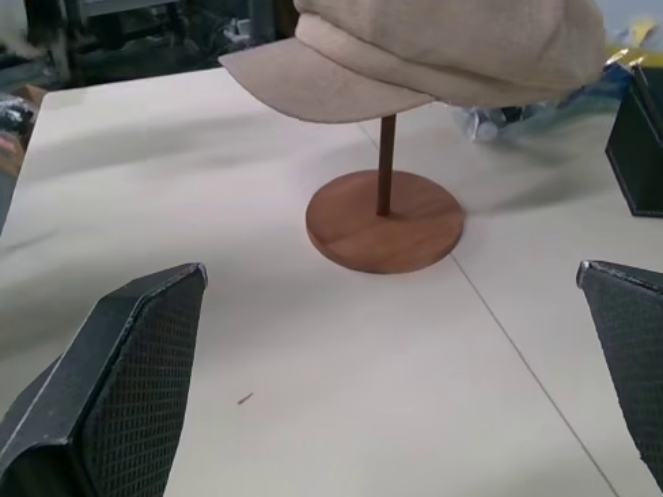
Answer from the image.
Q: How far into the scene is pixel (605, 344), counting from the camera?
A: Approximately 9.9 centimeters.
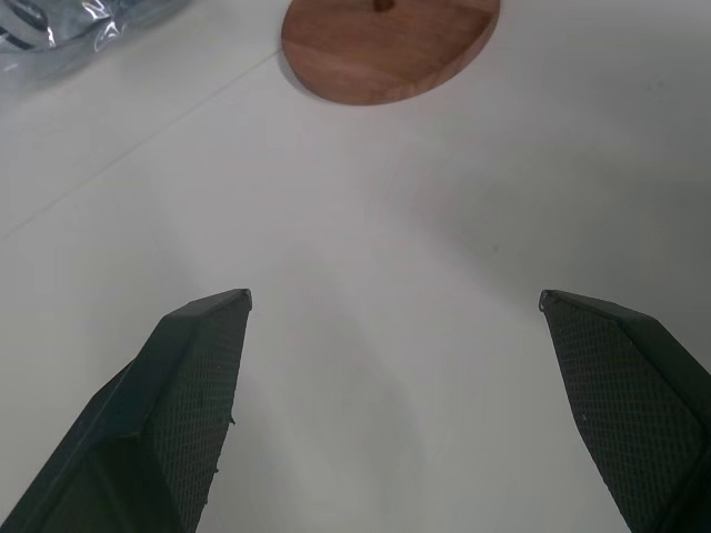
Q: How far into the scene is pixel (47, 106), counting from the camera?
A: Approximately 38.8 centimeters.
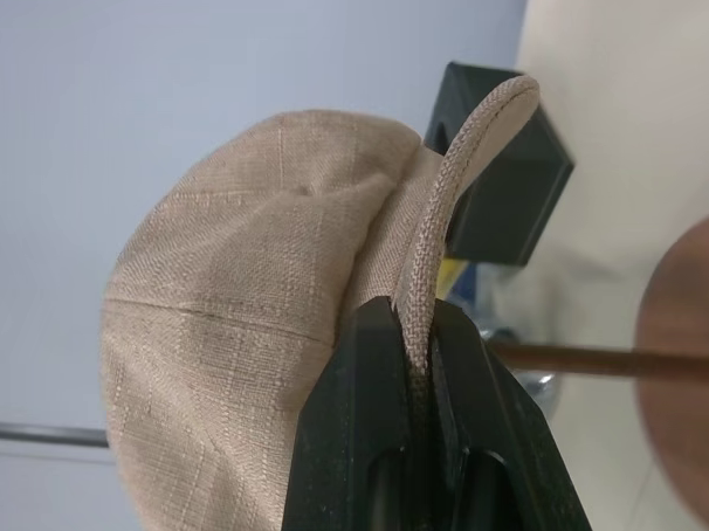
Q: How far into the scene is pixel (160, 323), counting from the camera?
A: Approximately 11.1 centimeters.
